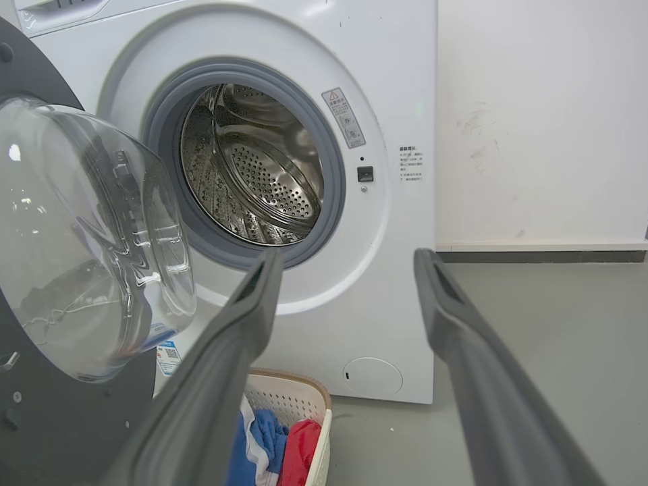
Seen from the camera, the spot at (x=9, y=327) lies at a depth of 8.8 inches.
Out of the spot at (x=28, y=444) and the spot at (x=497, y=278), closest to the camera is the spot at (x=28, y=444).
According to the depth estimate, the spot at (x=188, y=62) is 18.4 inches from the camera.
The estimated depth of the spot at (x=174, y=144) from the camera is 23.0 inches.
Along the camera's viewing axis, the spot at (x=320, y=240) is 21.3 inches out.
